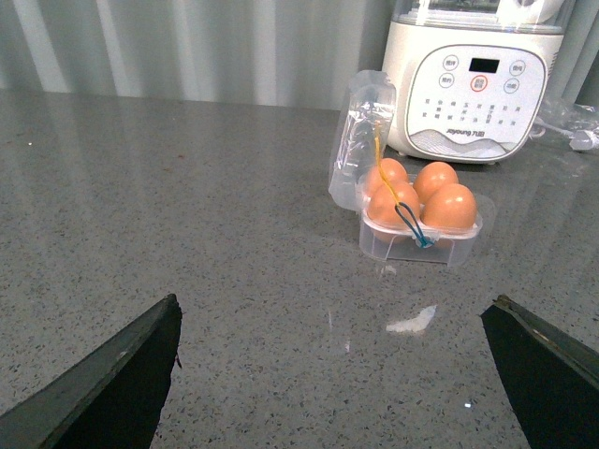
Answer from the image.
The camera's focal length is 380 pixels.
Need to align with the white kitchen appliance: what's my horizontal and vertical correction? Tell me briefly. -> Translate 19.1 centimeters right and 2.2 centimeters up.
